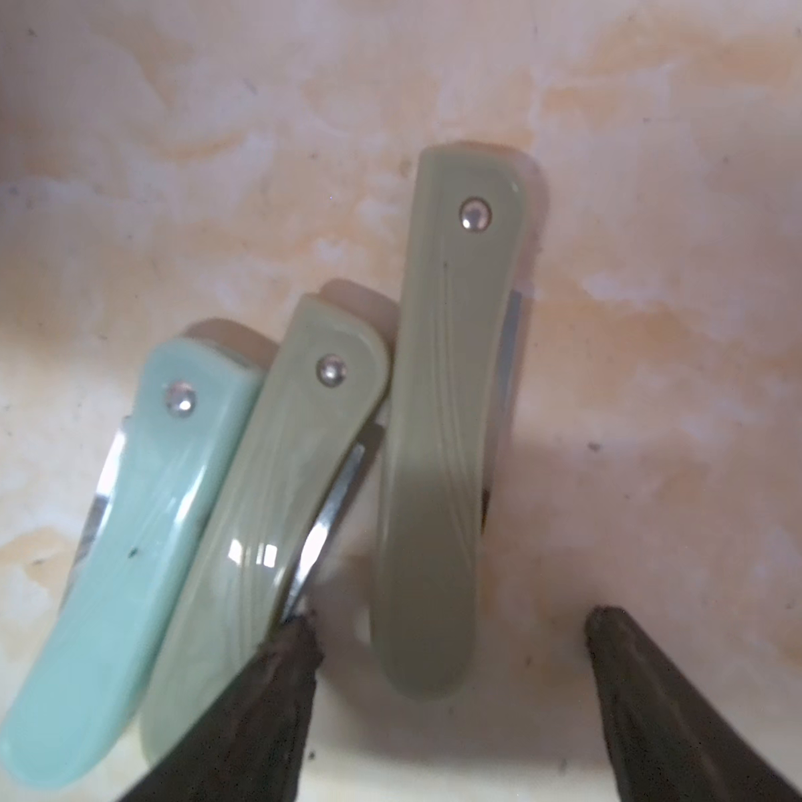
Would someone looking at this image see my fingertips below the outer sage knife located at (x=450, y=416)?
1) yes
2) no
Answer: 1)
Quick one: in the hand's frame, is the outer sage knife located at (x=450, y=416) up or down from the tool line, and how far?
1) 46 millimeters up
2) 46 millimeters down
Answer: 1)
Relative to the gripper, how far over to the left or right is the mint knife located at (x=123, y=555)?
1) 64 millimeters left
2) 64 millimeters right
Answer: 1)
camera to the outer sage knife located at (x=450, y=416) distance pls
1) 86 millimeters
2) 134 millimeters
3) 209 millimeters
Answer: 1)
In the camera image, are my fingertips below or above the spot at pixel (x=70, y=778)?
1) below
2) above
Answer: 2)
